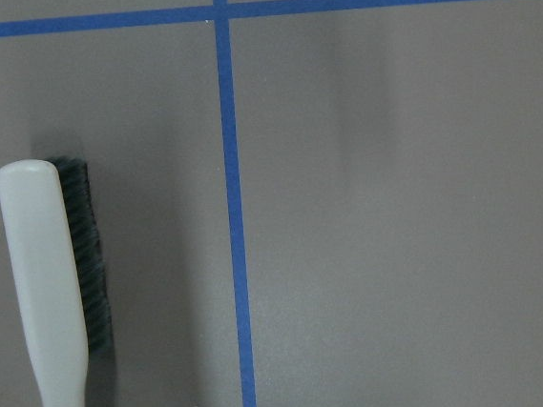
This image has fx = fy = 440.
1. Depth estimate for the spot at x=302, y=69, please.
About 31.0 cm.
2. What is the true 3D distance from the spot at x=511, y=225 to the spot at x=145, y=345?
About 28.1 cm.
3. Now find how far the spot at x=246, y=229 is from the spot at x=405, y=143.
About 12.9 cm.
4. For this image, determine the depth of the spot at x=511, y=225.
About 32.2 cm.
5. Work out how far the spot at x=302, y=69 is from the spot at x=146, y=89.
About 11.1 cm.
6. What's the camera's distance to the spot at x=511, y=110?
About 31.5 cm.
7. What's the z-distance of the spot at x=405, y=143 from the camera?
About 31.6 cm.
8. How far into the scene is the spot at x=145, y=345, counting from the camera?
About 32.6 cm.
